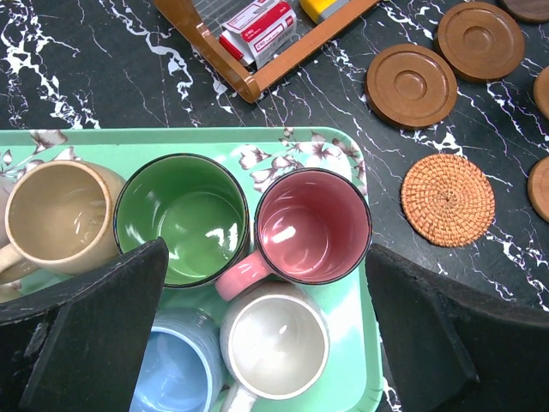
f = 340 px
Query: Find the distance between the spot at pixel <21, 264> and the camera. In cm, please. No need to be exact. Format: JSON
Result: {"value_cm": 28}
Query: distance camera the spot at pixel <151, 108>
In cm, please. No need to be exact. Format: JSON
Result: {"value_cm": 39}
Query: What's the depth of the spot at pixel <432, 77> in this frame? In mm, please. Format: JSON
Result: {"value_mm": 400}
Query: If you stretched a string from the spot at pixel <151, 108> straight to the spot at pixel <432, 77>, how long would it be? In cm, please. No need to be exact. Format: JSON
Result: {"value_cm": 34}
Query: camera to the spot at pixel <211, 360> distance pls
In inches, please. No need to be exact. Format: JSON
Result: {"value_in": 10}
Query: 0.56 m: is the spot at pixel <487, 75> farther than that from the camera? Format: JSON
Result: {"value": false}
